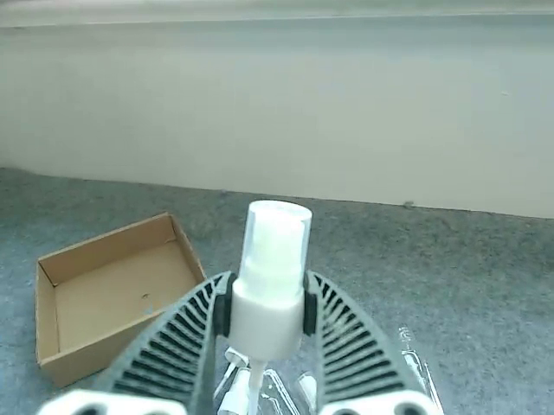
**Report the depth value at the pale wall seen at (346, 104). I need it in cm.**
45.2 centimetres

**Report the depth value at point (338, 161). I need it in cm.**
50.1 centimetres

**Report the depth value at point (537, 163). I need it in cm.**
43.7 centimetres

**Report the depth value at point (500, 204). I need it in cm.**
48.0 centimetres

**Report the depth value at point (125, 112). I need it in cm.**
54.1 centimetres

**Report the depth value at point (385, 168). I need it in cm.**
48.9 centimetres

**Estimate the camera's range to point (83, 316). I need it in cm.**
41.0 centimetres

